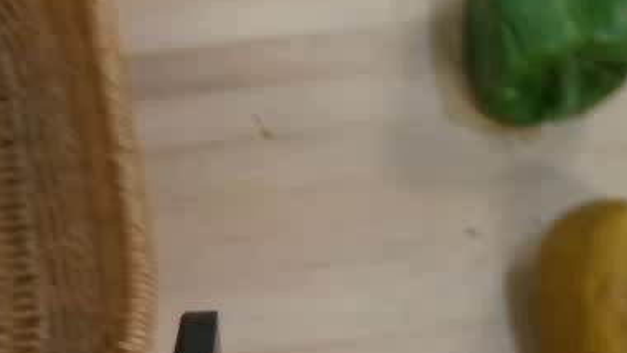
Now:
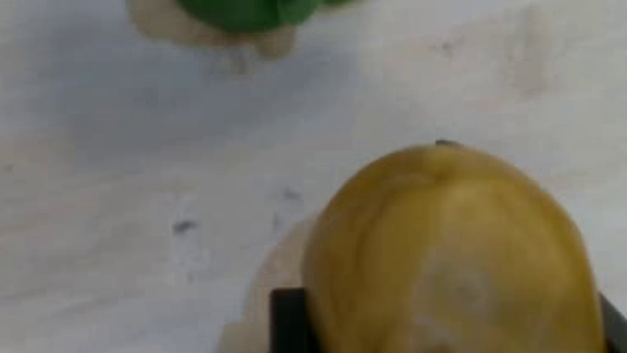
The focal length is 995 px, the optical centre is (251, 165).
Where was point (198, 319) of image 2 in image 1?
[478, 287]
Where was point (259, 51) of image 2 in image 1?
[520, 139]
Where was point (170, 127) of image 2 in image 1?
[465, 177]
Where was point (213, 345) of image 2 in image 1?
[486, 303]
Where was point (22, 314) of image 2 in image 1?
[376, 272]
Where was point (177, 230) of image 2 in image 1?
[466, 233]
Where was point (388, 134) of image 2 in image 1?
[594, 194]
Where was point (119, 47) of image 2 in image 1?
[437, 128]
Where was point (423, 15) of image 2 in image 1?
[616, 129]
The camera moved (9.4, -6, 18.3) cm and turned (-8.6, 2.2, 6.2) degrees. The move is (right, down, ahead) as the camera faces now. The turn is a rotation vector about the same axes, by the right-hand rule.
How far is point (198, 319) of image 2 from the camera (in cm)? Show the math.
In image 1: (478, 287)
Lens distortion: small
Corrected for the turn = (478, 287) rotated by (8.6, -2.2, -6.2) degrees = (441, 114)
Shift in x = 441 − 198 = 243 px
Pixels from centre = 441 − 251 = 190 px
Depth = (focal length × move right − pixels from centre × move ahead) ÷ shift = (995 × 9.4 − 190 × 18.3) ÷ 243 = (9353 − 3477) ÷ 243 = 5876 ÷ 243 = 24.2 cm
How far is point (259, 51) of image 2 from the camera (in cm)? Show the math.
In image 1: (520, 139)
Lens distortion: small
Corrected for the turn = (520, 139) rotated by (8.6, -2.2, -6.2) degrees = (471, -38)
Shift in x = 471 − 259 = 212 px
Pixels from centre = 471 − 251 = 220 px
Depth = (focal length × move right − pixels from centre × move ahead) ÷ shift = (995 × 9.4 − 220 × 18.3) ÷ 212 = (9353 − 4026) ÷ 212 = 5327 ÷ 212 = 25.1 cm
